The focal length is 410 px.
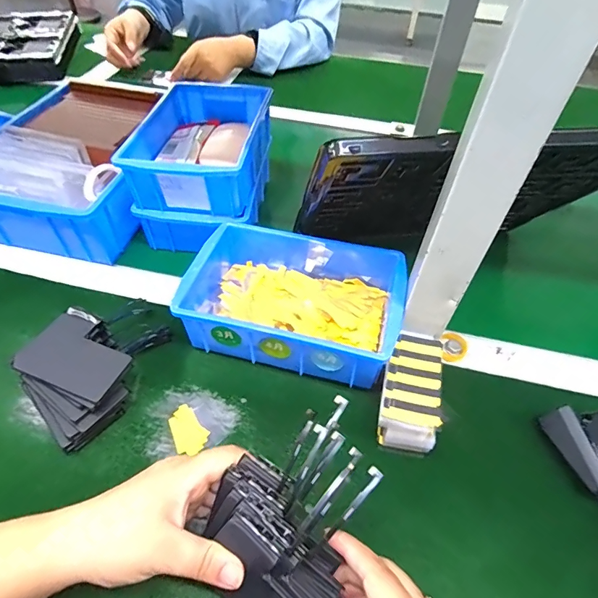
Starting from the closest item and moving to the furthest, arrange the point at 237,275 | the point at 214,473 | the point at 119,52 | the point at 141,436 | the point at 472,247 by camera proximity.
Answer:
the point at 214,473, the point at 472,247, the point at 141,436, the point at 237,275, the point at 119,52

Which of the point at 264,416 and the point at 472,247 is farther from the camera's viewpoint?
the point at 264,416

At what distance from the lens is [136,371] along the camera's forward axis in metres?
0.385

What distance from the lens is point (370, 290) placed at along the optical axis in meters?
0.429

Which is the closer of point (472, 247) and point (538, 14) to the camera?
point (538, 14)

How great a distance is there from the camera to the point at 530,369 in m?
0.398

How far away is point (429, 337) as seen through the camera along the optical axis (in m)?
0.373

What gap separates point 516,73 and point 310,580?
0.307 metres

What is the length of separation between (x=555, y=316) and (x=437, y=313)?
1.170 feet

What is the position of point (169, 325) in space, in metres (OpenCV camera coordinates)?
(-0.134, 0.027, 0.422)

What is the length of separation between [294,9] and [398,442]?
926 mm

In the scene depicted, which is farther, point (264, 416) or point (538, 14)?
point (264, 416)

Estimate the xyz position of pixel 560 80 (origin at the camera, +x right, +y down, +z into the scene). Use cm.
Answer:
(13.3, -11.1, 20.8)

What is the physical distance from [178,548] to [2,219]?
1.319ft

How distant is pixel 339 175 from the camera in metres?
0.320

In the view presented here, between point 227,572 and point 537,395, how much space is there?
307mm

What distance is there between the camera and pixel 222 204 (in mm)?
430

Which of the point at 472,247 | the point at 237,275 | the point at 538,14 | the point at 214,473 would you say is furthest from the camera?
the point at 237,275

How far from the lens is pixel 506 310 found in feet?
1.952

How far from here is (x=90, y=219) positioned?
0.420 metres

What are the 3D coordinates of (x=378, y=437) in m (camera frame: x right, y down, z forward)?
(0.067, 0.118, 0.346)

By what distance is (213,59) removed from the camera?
781 millimetres
